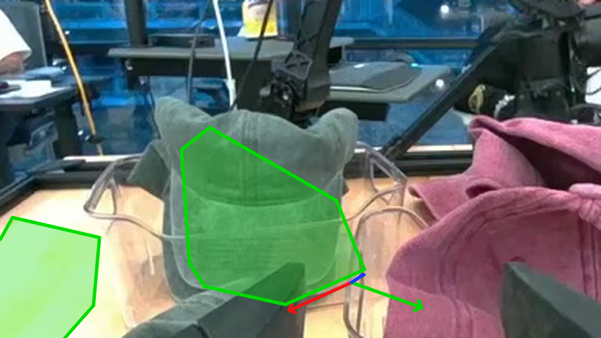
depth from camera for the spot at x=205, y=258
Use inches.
Approximately 16.5 inches
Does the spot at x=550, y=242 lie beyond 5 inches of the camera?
Yes
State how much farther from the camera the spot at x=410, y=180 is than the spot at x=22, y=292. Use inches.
Approximately 10.9 inches
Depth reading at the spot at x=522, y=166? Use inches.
Approximately 9.8 inches
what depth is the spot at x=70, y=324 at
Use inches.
Approximately 17.2 inches
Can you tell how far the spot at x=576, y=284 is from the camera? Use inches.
Approximately 9.0 inches
